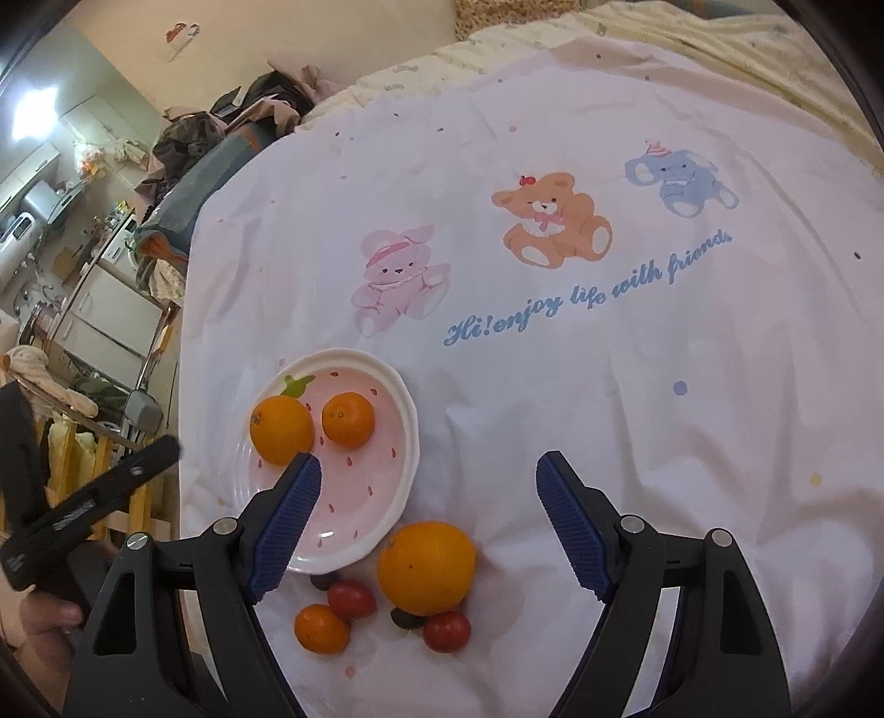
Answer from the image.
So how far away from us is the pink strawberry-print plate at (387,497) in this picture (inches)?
9.3 inches
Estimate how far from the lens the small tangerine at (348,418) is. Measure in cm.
25.8 centimetres
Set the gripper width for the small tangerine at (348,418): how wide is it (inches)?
1.7 inches
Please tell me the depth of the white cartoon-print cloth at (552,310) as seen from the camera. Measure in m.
0.246 metres
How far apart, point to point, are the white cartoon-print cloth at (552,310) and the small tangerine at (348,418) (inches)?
7.0 inches
